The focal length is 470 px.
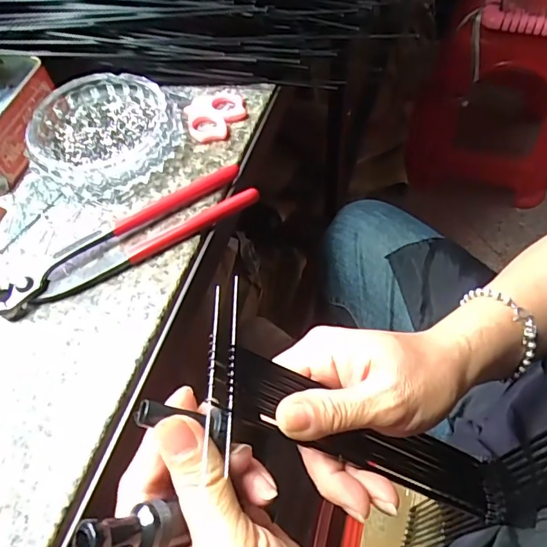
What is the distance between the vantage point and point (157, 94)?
1.302 ft

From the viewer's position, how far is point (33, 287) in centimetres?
32.1

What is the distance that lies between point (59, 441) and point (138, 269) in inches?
4.86

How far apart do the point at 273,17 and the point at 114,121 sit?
0.18 metres

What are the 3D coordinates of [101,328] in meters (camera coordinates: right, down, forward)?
(-0.117, 0.037, 0.317)

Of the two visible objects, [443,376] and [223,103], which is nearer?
[443,376]

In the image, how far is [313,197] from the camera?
1.26 meters

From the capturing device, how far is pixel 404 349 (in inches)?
9.07

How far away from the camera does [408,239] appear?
0.51 metres

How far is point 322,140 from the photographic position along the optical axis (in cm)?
110.2

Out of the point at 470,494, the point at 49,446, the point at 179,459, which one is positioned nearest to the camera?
the point at 179,459

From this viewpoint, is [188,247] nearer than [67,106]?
Yes

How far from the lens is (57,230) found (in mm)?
364

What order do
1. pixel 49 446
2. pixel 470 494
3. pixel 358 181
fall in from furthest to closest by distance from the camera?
1. pixel 358 181
2. pixel 470 494
3. pixel 49 446

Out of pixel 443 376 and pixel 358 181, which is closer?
pixel 443 376

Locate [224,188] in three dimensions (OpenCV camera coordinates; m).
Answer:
(-0.039, -0.069, 0.375)

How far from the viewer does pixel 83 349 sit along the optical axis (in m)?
0.31

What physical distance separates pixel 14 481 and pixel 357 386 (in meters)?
0.20

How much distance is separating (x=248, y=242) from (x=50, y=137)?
732 mm

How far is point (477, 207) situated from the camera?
131.3 centimetres

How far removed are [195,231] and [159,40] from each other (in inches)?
7.29

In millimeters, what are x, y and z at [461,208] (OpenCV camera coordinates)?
(530, -184, 1313)

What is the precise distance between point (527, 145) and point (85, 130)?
134.1 cm
